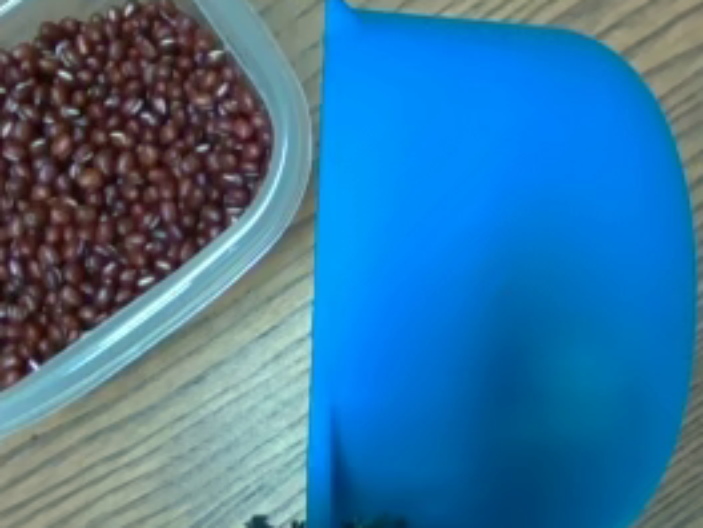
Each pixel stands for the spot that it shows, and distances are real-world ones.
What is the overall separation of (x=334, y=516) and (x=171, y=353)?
22.6cm

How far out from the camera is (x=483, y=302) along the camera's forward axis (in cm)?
9.5

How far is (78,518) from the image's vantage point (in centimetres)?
30.7

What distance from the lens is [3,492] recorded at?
1.018 ft

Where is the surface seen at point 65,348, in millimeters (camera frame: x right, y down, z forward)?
(-89, 26, 265)

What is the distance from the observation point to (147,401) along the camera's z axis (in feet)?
1.013

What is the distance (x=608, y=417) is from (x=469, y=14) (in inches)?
9.40

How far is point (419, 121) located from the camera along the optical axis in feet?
0.326

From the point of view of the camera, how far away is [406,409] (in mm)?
94

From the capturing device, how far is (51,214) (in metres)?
0.265

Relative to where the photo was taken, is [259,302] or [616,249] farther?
[259,302]

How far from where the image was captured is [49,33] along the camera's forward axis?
272mm

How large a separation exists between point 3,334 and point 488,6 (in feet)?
0.655

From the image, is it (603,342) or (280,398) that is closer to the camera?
(603,342)

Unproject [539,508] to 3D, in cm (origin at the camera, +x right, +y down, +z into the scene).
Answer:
(2.1, 2.8, 9.9)

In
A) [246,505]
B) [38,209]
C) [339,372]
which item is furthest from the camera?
[246,505]

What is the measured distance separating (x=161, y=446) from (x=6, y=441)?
58 mm

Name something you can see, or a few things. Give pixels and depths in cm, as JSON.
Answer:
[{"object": "beans", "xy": [65, 185], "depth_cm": 26.6}, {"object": "blue scoop", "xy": [501, 292], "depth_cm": 9.6}]
